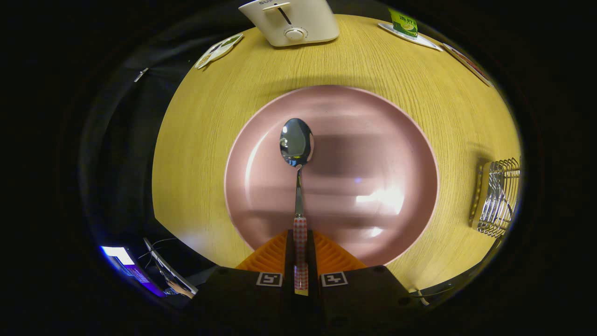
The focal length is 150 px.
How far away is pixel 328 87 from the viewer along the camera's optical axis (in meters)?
0.122

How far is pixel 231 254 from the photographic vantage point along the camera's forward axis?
180mm

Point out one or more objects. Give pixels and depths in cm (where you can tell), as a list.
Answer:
- green packet [403, 22]
- spoon [296, 158]: 14.4 cm
- wire cutlery holder [499, 198]
- pink plate [387, 140]: 12.8 cm
- white toaster [291, 21]

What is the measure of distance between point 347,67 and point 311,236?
0.234 meters

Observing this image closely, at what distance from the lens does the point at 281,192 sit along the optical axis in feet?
0.507

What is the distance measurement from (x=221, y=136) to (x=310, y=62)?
0.179 metres

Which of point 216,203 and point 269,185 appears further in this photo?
point 216,203

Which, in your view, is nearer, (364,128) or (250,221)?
(364,128)

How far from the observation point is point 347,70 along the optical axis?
0.488ft

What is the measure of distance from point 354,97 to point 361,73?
73 mm

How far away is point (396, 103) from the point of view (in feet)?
0.432

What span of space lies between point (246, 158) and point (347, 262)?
0.477 feet

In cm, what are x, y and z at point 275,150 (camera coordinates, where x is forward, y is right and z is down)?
(15.7, -2.8, -2.8)

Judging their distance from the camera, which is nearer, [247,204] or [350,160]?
[350,160]

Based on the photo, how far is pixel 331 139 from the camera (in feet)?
0.475

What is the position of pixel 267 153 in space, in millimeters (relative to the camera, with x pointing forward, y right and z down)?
(159, -36, -25)

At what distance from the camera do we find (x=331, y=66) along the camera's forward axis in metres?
0.155

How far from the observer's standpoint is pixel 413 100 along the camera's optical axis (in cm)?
12.5
